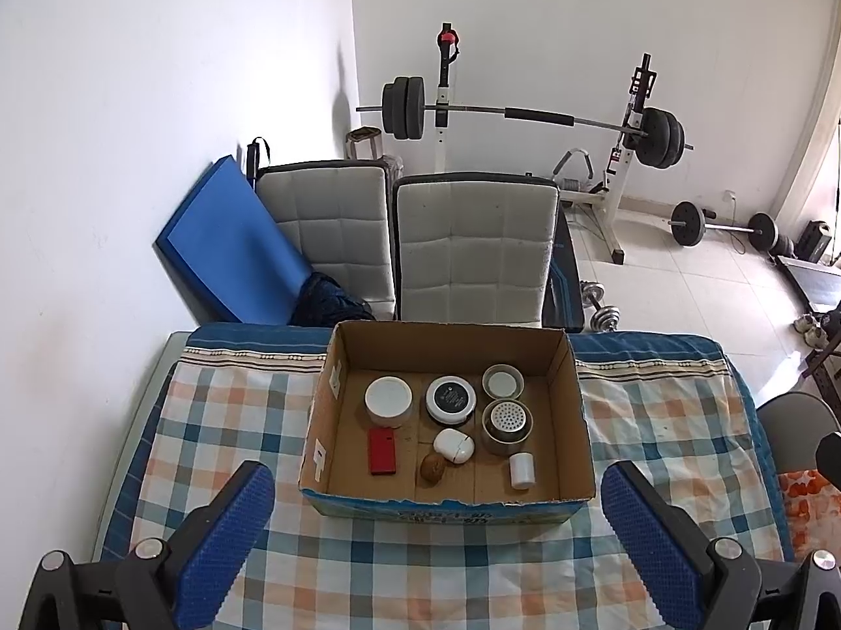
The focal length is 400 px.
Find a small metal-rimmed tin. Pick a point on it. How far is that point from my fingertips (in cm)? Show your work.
Where the fingertips would meet: at (434, 451), depth ≈ 13.1 cm
Small metal-rimmed tin: at (503, 382), depth ≈ 56.2 cm
Ahead = object depth - fingertip depth = 56.2 - 13.1 = 43.1 cm
Right of the fingertips ≈ 9.8 cm
Down from the fingertips ≈ 1.5 cm
Total distance = √(ahead² + right² + down²) = √(43.1² + 9.8² + 1.5²) = 44.2 cm
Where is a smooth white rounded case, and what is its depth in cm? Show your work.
Pixel: (454, 445)
Edge pixels: (438, 434), (471, 456)
Size in pixels = √((471 - 438)² + (456 - 434)²) = 40 px
Real size ≈ 5.2 cm
Distance from the camera = focal length × real size / size in pixels = 400 × 5.2 / 40 = 52.0 cm
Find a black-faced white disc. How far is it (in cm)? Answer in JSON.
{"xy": [450, 399], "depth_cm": 54.6}
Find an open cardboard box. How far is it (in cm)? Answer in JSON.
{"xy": [577, 425], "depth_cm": 45.7}
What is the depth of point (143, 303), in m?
0.58
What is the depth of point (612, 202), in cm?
192.8
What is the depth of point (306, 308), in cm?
98.0
